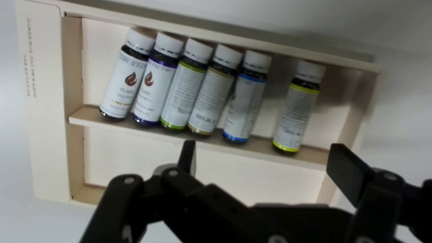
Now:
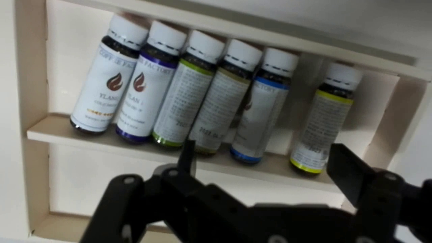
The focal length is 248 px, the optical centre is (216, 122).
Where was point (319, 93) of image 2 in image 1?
[291, 86]
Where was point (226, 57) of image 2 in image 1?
[214, 58]
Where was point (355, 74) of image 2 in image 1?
[318, 70]
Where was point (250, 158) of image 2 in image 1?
[238, 139]
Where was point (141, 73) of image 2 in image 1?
[150, 72]
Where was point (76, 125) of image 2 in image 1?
[104, 113]
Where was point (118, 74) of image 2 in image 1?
[133, 73]
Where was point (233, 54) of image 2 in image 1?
[218, 56]
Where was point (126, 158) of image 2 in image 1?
[141, 139]
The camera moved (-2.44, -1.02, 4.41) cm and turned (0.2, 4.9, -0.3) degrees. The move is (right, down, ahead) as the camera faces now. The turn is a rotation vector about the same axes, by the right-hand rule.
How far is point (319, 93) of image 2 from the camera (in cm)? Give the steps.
In image 1: (291, 86)
Lens distortion: small
With the camera's turn undone = (291, 86) rotated by (-0.2, -4.9, 0.3) degrees = (269, 88)
Parallax in x = 269 − 319 = -50 px
Pixels from centre = 269 − 216 = 53 px
Depth = (focal length × move right − pixels from centre × move ahead) / parallax = (248 × (-2.44) − 53 × 4.41) / (-50) = (-605.12 − 233.73) / (-50) = -838.85 / (-50) = 16.8 cm
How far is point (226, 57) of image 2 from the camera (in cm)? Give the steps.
In image 1: (214, 58)
Lens distortion: small
With the camera's turn undone = (214, 58) rotated by (-0.2, -4.9, 0.3) degrees = (193, 59)
Parallax in x = 193 − 226 = -33 px
Pixels from centre = 193 − 216 = -23 px
Depth = (focal length × move right − pixels from centre × move ahead) / parallax = (248 × (-2.44) − (-23) × 4.41) / (-33) = (-605.12 − (-101.43)) / (-33) = -503.69 / (-33) = 15.3 cm
